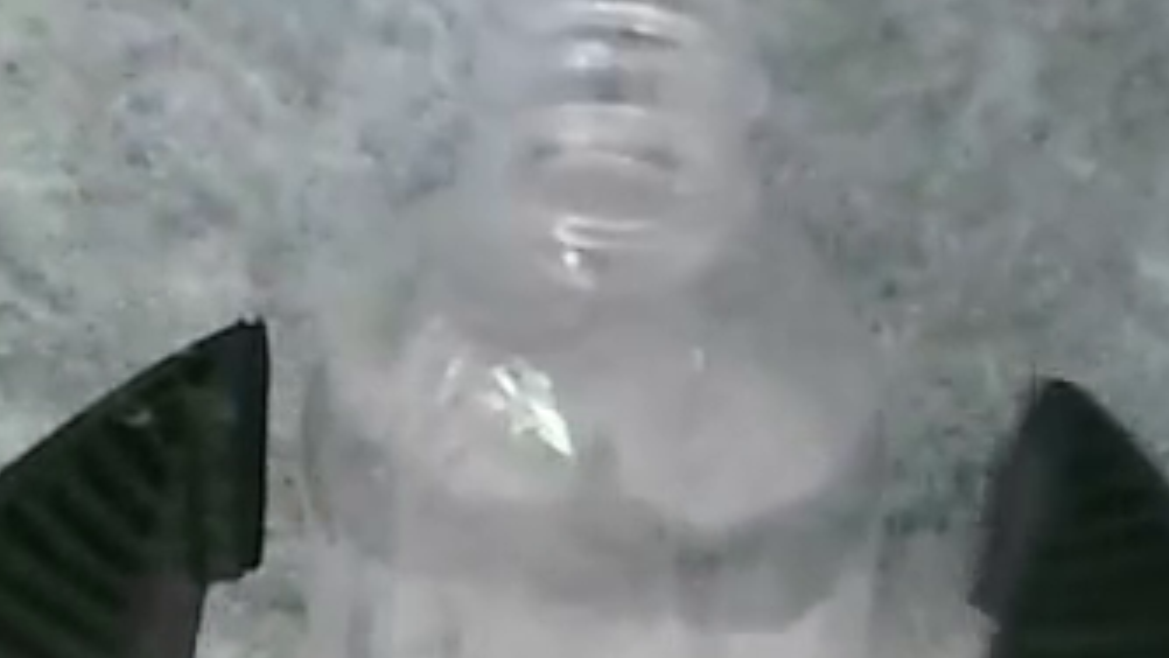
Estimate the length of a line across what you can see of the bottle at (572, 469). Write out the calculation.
Physical span ≈ 5.1 cm
Edges: (306, 469), (880, 469)
Span in pixels = 880 - 306 = 574 px
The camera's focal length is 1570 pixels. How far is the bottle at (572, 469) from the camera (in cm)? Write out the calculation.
Distance from the camera = focal length · physical span / span in pixels = 1570 · 5.1 / 574 = 13.9 cm
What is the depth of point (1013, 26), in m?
0.12
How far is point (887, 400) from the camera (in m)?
0.14
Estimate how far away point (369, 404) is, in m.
0.14
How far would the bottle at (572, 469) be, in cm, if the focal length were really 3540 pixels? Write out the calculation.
Distance from the camera = focal length · physical span / span in pixels = 3540 · 5.1 / 574 = 31.5 cm
